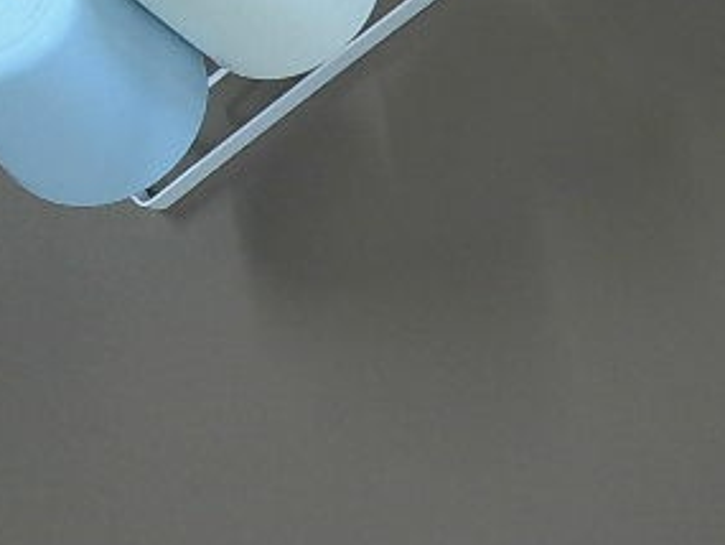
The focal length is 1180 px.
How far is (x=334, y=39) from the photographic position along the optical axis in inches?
14.93

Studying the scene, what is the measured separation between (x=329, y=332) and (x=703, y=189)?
154 millimetres

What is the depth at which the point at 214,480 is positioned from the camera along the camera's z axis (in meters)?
0.48

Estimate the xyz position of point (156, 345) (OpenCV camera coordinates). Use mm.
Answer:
(-82, 29, 490)

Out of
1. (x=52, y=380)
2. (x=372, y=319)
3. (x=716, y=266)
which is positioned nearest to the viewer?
(x=716, y=266)

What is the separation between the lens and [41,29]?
0.34 meters

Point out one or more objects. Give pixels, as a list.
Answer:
- cup rack [375,31]

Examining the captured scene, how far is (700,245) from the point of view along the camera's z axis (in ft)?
1.40

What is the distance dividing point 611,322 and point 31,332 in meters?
0.24

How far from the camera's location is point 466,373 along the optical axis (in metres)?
0.45

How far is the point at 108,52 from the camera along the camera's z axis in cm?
35.2

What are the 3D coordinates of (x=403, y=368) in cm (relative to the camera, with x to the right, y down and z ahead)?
(1.6, 3.7, 45.8)

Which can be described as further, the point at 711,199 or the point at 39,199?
the point at 39,199

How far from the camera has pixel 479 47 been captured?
18.02 inches

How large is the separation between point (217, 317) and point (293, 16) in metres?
0.16

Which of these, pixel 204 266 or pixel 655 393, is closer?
pixel 655 393

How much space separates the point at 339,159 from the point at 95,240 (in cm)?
10.8

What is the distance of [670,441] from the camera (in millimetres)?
425
